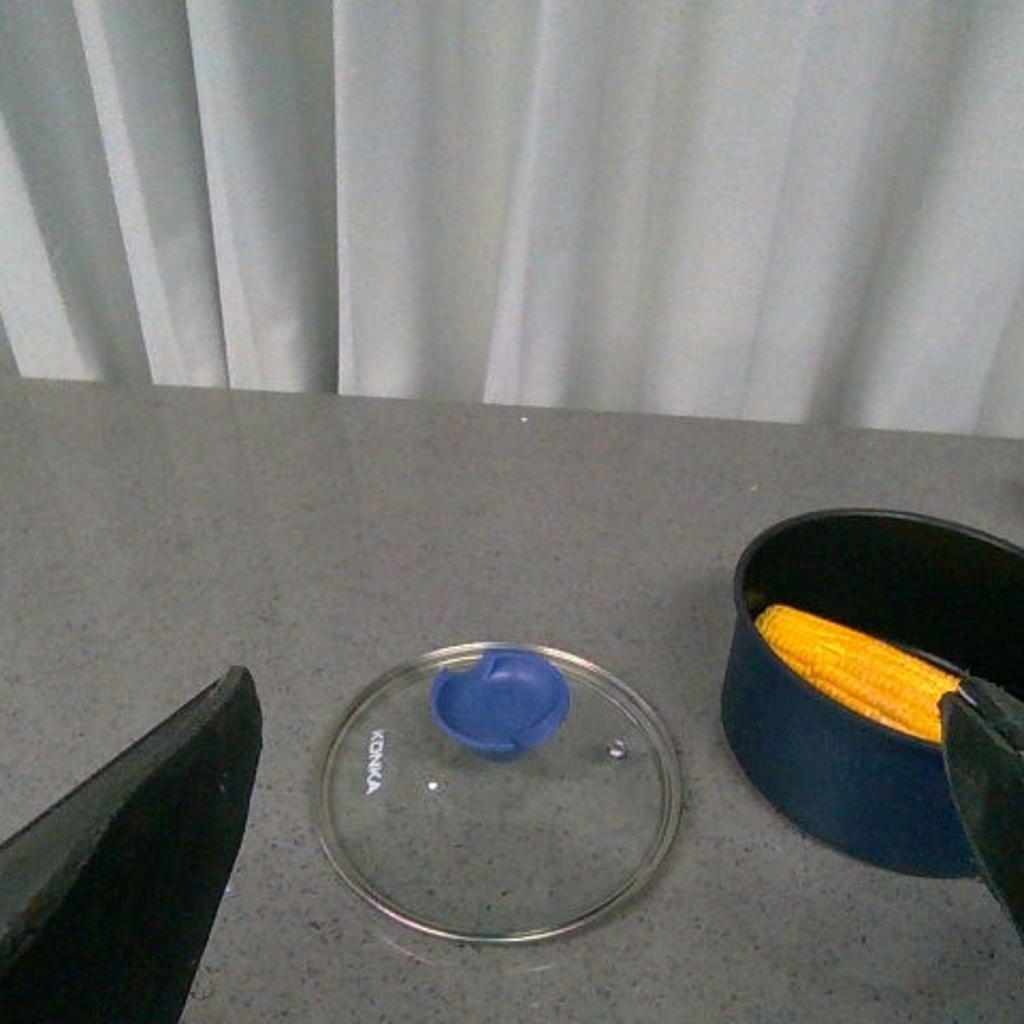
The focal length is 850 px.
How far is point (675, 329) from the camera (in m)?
0.701
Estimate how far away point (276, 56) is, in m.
0.606
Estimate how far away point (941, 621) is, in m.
0.452
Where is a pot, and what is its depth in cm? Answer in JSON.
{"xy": [826, 762], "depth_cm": 34.3}
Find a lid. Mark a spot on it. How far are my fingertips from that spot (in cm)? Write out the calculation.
Where the fingertips would meet: pixel (588, 703), depth: about 10.2 cm
Lid: pixel (498, 788), depth: about 38.8 cm
Forward = object depth - fingertip depth = 38.8 - 10.2 = 28.6 cm
Right of the fingertips: about -1.6 cm
Down from the fingertips: about 9.9 cm
Distance = sqrt(forward^2 + right^2 + down^2) = sqrt(28.6^2 + (-1.6)^2 + 9.9^2) = 30.3 cm
